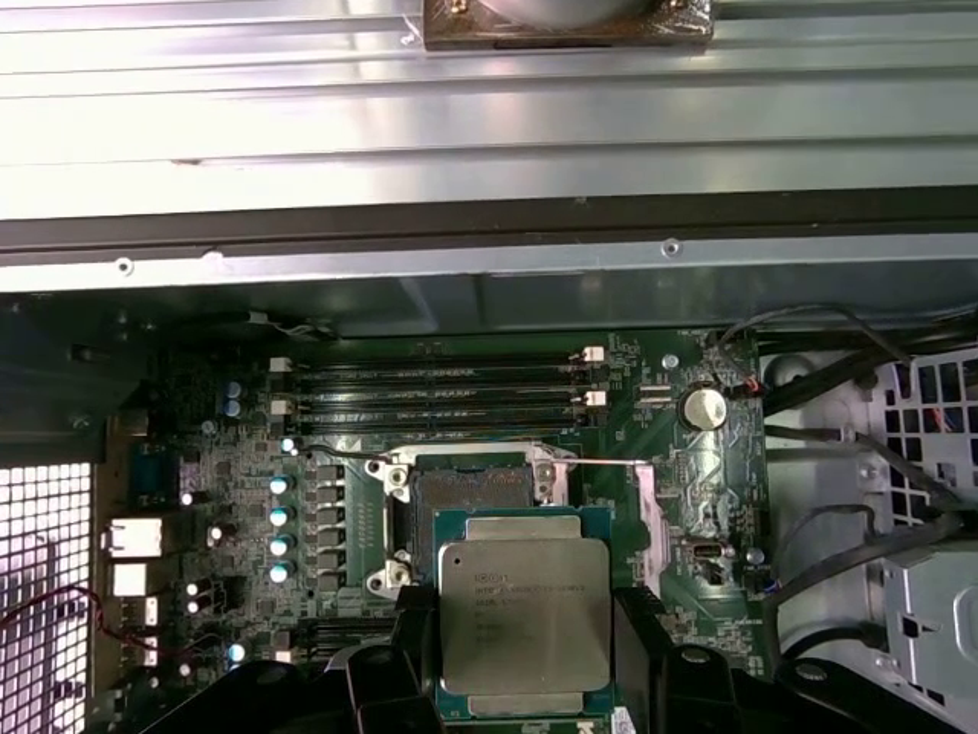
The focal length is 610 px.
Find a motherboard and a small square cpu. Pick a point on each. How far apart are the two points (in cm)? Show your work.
Motherboard: pixel (317, 457), depth ≈ 29.5 cm
Small square cpu: pixel (524, 577), depth ≈ 15.1 cm
Offset in the image plane ≈ 9.4 cm
Depth offset = 29.5 − 15.1 = 14.4 cm
Distance = √(offset in the image plane² + depth offset²) = √(9.4² + 14.4²) = 17.2 cm
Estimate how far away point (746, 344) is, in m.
0.296
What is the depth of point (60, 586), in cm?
24.2
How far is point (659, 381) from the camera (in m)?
0.296
